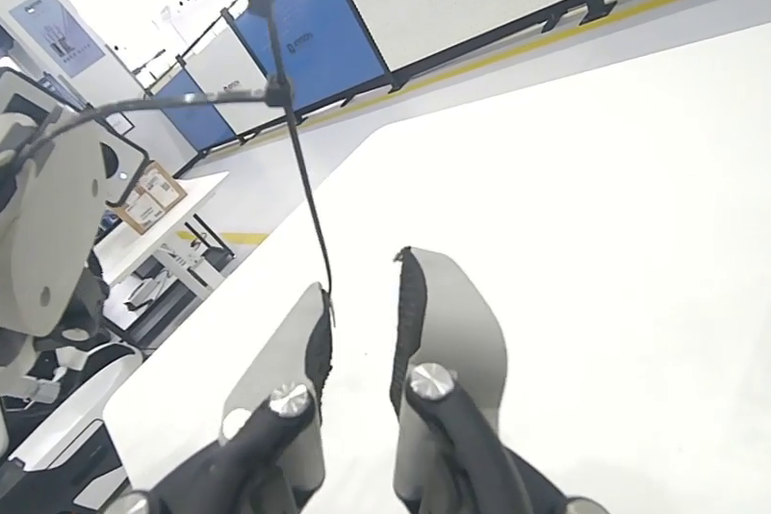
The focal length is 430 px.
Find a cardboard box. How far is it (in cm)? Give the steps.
Location: (156, 190)
Opposite edges: (124, 222), (171, 175)
Apparent size = sqrt((171 - 124)**2 + (222 - 175)**2) = 66 px
True size ~ 25.2 cm
Distance from the camera = focal length * true size / apparent size = 430 * 25.2 / 66 = 164.2 cm
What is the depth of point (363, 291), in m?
0.39
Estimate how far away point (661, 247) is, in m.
0.25
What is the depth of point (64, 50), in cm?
341.3
